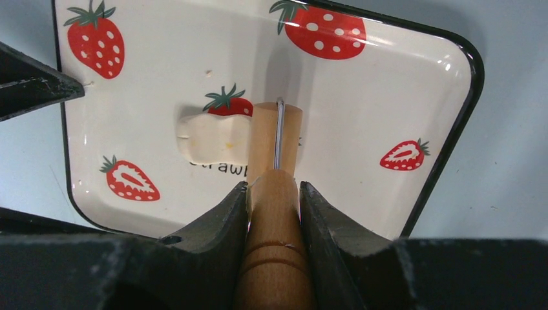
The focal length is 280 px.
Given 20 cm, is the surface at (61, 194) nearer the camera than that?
Nope
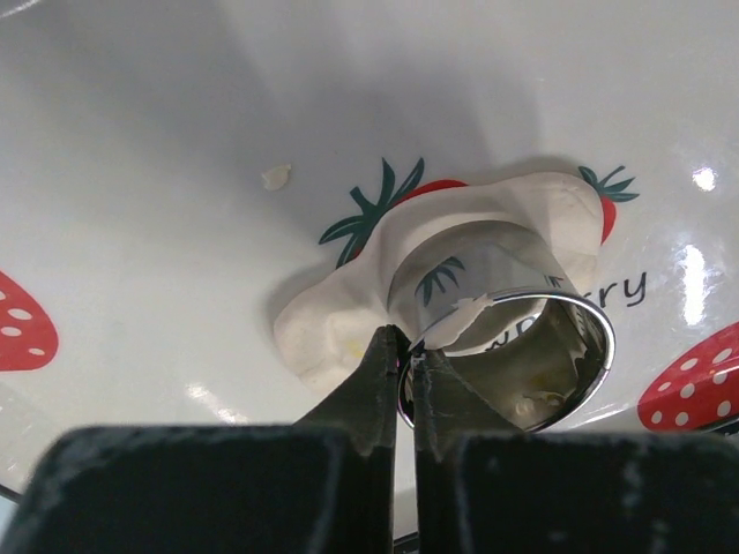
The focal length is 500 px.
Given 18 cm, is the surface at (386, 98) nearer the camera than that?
Yep
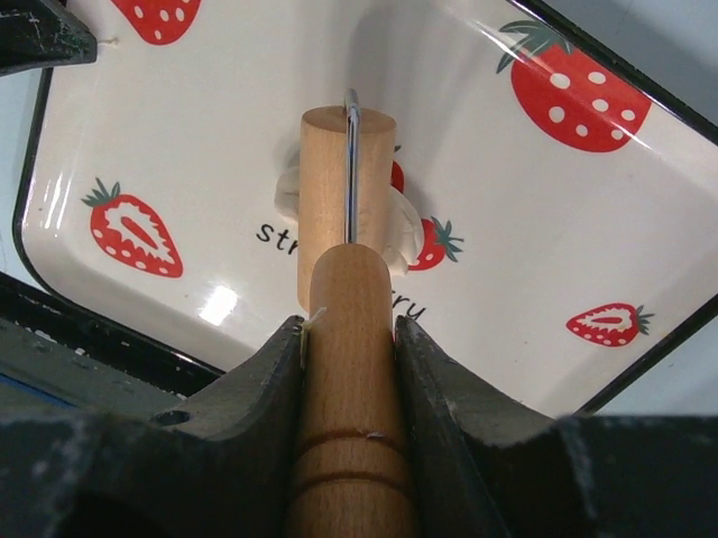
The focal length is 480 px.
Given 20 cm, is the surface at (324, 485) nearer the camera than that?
Yep
